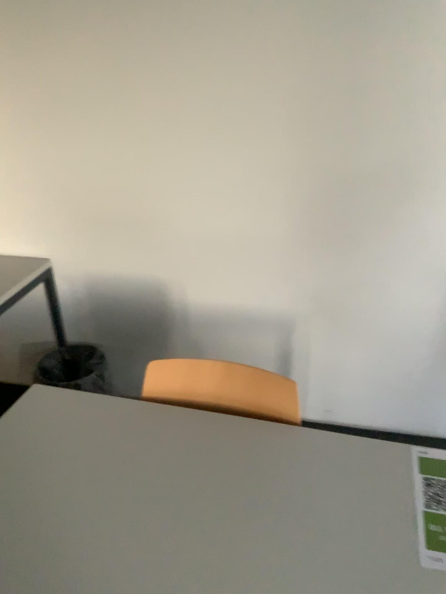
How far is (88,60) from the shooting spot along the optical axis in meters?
1.76

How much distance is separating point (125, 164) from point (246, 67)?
58cm

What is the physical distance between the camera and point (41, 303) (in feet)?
7.60

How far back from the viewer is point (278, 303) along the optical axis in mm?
2020

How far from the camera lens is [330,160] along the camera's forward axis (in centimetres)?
173

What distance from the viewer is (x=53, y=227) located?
210cm

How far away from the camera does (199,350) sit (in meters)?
2.21

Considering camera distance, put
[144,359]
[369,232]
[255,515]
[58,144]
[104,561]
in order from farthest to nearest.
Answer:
[144,359] > [58,144] > [369,232] > [255,515] > [104,561]

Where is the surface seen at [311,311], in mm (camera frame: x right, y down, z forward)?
(359, 82, 2002)

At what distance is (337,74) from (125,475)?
1346mm

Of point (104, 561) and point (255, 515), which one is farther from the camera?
point (255, 515)

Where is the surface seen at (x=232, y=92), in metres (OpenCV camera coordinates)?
(0.03, -0.67, 1.70)

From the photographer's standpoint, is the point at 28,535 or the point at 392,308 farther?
the point at 392,308

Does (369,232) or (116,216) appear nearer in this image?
(369,232)

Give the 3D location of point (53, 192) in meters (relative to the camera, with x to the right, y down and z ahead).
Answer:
(-0.69, -0.40, 2.03)

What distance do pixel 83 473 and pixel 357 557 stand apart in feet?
1.86

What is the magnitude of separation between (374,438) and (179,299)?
1.11 m

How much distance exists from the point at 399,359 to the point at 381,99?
39.5 inches

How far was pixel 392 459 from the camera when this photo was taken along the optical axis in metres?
1.07

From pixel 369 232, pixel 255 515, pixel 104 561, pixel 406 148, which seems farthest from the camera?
pixel 369 232

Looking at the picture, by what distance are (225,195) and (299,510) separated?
121 centimetres

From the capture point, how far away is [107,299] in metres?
2.20

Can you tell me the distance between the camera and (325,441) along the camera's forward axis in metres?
1.12
